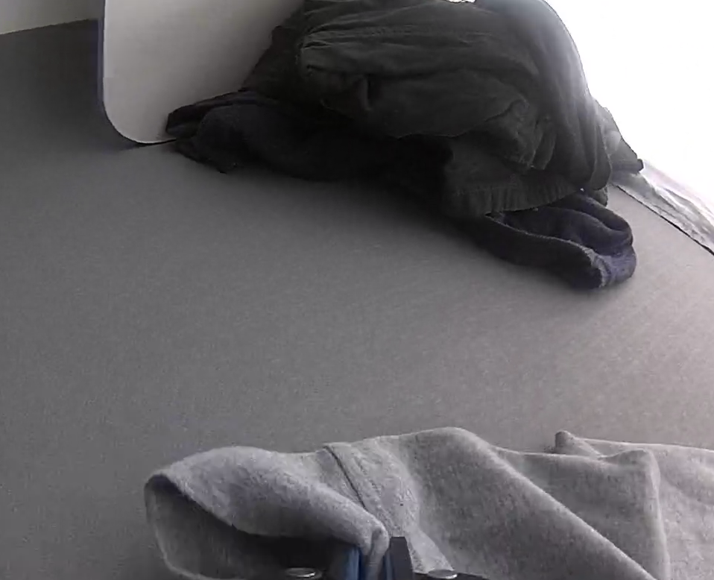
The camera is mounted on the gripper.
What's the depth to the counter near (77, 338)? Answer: 247 millimetres.
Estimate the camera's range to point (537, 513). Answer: 174 millimetres.
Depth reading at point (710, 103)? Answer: 542 millimetres.
